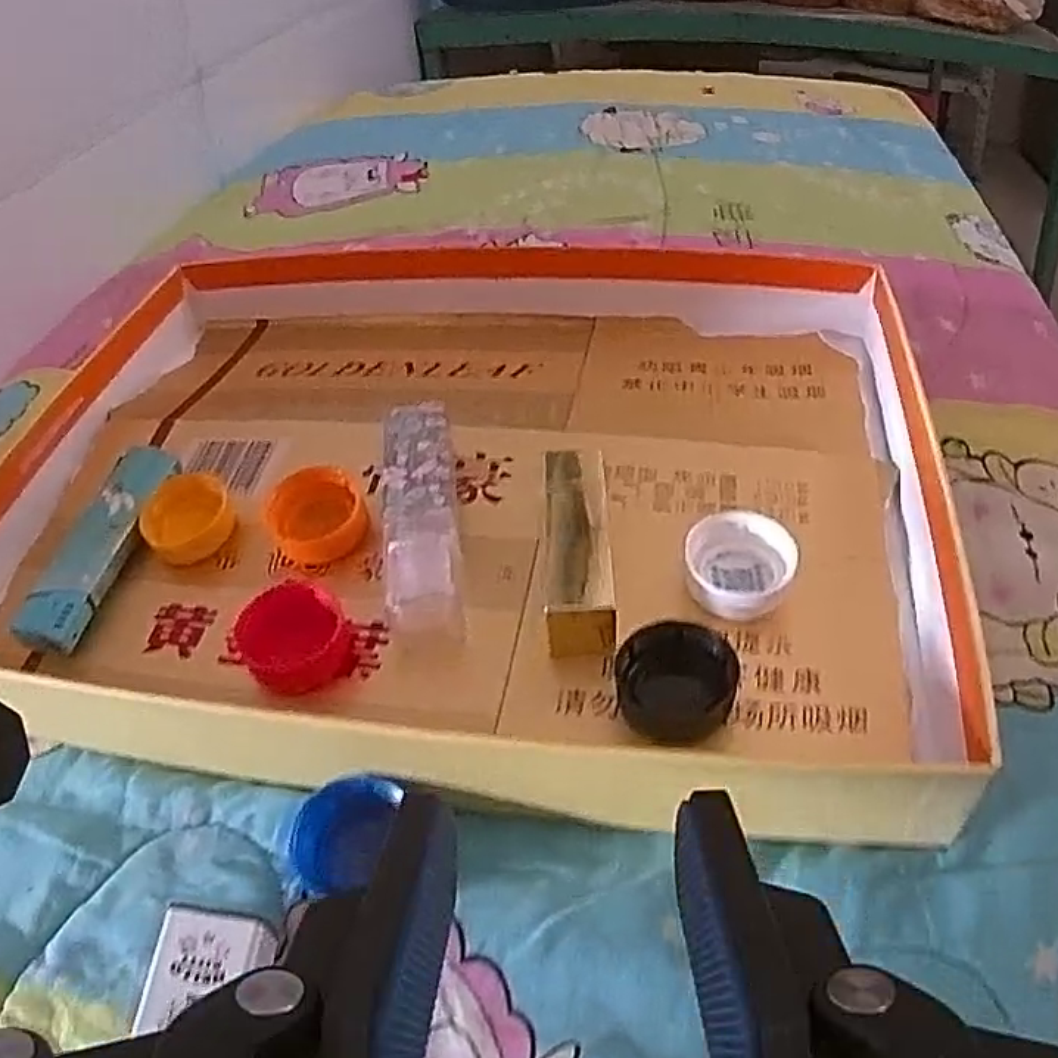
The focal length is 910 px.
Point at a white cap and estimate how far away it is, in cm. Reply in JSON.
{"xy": [741, 566], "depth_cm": 24.1}
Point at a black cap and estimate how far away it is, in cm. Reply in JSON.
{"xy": [680, 684], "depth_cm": 21.8}
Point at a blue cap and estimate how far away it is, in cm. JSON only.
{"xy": [341, 831], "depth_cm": 19.6}
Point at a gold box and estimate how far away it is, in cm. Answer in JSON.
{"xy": [579, 551], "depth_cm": 23.4}
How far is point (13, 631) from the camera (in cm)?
23.6
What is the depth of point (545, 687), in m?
0.228
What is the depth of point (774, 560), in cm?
24.1
